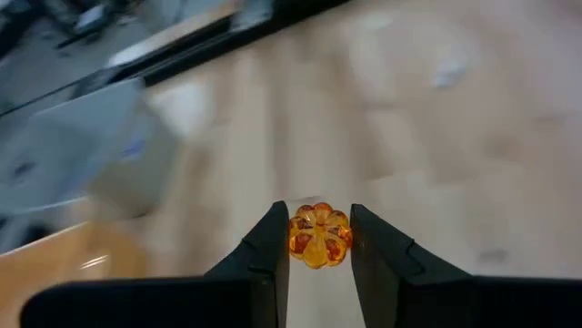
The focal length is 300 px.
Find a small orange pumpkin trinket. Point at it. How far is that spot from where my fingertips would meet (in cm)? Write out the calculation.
Where the fingertips would meet: at (320, 218), depth ≈ 11.0 cm
Small orange pumpkin trinket: at (320, 231), depth ≈ 9.5 cm
Forward = object depth - fingertip depth = 9.5 - 11.0 = -1.5 cm
Right of the fingertips ≈ -0.1 cm
Down from the fingertips ≈ 0.2 cm
Total distance = √(forward² + right² + down²) = √((-1.5)² + (-0.1)² + 0.2²) = 1.5 cm
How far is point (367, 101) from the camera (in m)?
0.287
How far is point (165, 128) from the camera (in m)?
0.348
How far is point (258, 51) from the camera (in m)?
0.414
